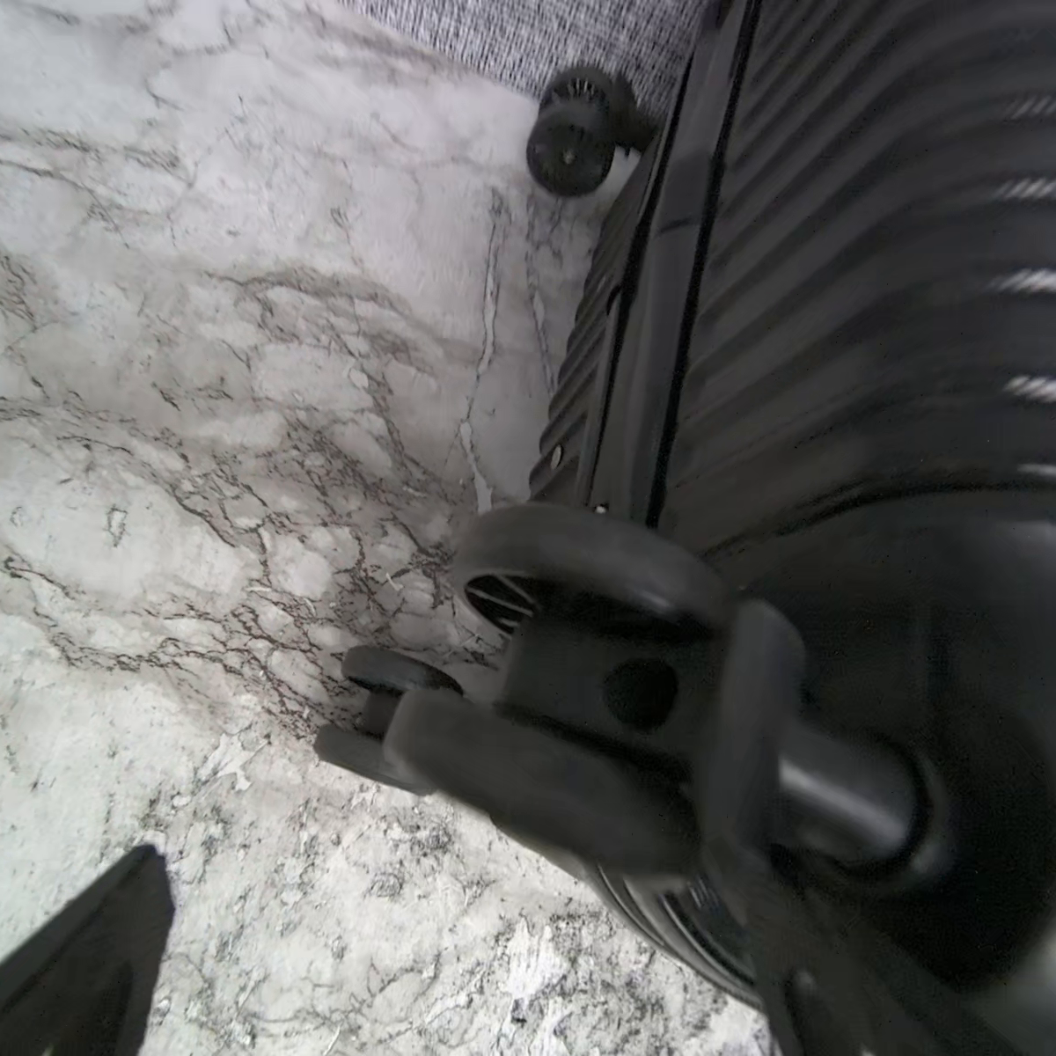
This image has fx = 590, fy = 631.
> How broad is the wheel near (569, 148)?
~5.0 cm.
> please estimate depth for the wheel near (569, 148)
~33.9 cm.
